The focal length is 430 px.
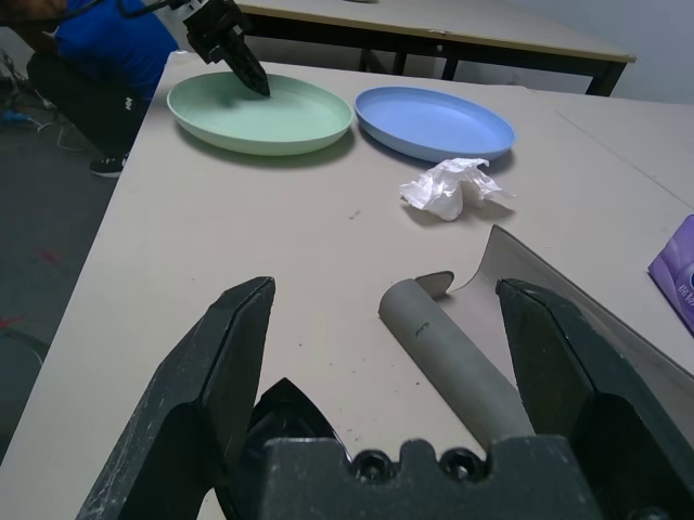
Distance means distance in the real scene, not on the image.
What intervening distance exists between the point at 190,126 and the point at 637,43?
5.621 feet

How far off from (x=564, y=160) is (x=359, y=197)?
30.4 centimetres

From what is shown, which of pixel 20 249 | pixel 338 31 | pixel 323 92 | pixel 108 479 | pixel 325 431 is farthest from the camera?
pixel 20 249

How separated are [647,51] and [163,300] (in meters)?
1.820

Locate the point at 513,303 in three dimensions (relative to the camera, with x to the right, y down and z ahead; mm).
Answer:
(44, 12, 111)

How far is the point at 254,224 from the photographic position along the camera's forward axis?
12.35 inches

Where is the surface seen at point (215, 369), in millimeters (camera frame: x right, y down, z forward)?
(-24, 22, 81)

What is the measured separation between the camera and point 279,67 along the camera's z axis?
0.613m

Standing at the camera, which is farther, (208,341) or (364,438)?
(364,438)

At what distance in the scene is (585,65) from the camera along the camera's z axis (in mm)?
1244

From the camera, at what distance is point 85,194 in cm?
154.8

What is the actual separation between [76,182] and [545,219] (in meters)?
1.708

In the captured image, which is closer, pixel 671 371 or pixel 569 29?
pixel 671 371

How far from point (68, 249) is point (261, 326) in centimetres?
146.2

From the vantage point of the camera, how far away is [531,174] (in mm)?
471

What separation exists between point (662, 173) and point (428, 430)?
0.531 meters

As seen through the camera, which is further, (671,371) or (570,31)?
(570,31)

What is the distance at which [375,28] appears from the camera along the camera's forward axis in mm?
1005

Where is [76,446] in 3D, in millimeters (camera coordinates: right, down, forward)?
(-109, 79, 174)

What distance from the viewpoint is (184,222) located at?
30.1 cm

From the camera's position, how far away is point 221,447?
3.21 inches

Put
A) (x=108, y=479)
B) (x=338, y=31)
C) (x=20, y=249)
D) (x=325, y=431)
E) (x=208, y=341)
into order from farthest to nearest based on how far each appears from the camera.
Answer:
(x=20, y=249) → (x=338, y=31) → (x=325, y=431) → (x=208, y=341) → (x=108, y=479)

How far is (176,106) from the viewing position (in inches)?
16.29
